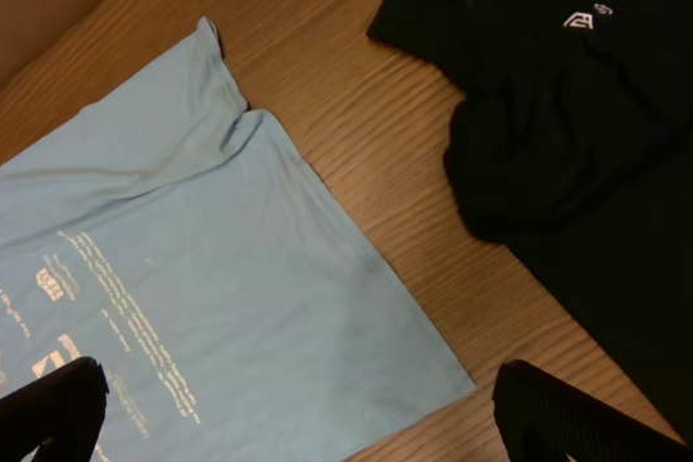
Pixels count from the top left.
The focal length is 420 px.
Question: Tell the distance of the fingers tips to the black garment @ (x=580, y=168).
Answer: 345 millimeters

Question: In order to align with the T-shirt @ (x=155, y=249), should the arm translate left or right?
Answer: left

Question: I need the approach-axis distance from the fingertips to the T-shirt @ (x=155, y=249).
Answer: 327 millimeters

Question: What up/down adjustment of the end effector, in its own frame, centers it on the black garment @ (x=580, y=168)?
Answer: 24 millimeters down

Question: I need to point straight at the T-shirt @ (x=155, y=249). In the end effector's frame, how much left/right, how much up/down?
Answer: 157 millimeters left, then 135 millimeters down

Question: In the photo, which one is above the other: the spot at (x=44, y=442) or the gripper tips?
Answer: the gripper tips

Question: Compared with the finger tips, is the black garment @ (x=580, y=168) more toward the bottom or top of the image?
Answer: top

